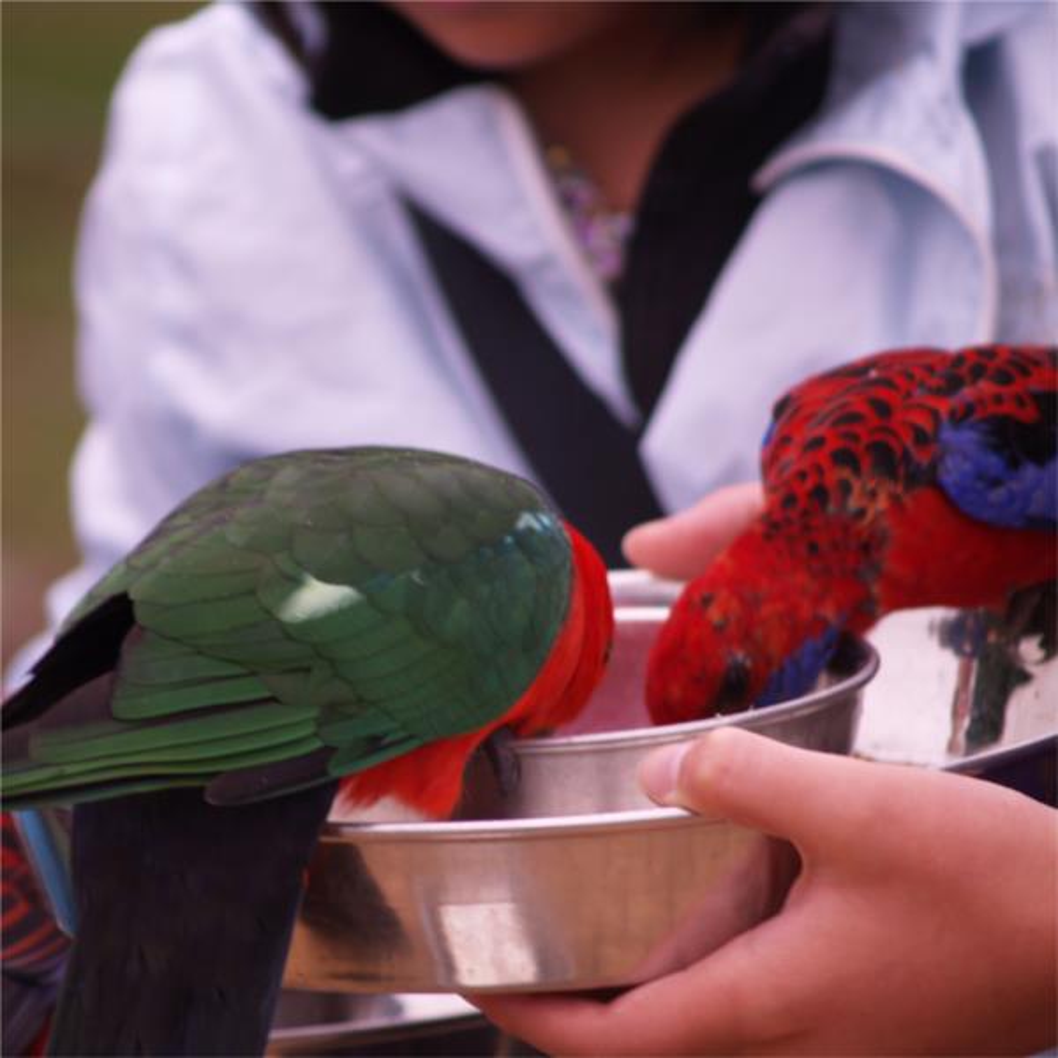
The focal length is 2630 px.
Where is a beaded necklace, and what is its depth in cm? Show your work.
Pixel: (589, 216)
Opposite edges: (552, 145), (619, 277)
Apparent size = √((619 - 552)² + (277 - 145)²) = 148 px
True size ≈ 6.5 cm
Depth = focal length × true size / apparent size = 2630 × 6.5 / 148 = 115.5 cm
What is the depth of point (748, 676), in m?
0.75
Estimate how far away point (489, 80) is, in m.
1.14
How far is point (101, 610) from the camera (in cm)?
66.1
